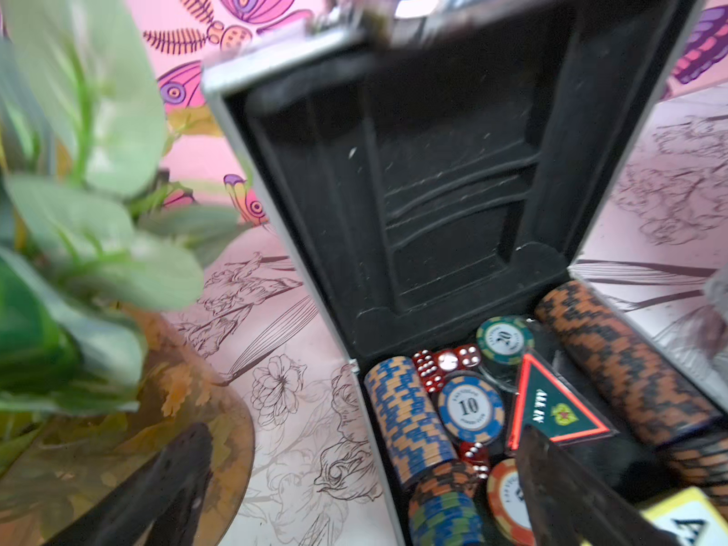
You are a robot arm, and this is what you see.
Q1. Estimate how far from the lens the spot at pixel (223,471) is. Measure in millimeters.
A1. 246

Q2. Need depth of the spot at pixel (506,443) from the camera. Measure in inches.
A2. 7.8

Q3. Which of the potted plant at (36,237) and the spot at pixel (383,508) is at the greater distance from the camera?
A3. spot at pixel (383,508)

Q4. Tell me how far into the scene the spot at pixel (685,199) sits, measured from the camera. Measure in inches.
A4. 12.6

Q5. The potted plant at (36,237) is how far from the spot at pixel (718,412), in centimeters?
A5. 29.3

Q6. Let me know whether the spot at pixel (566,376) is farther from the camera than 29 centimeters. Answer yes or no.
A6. no

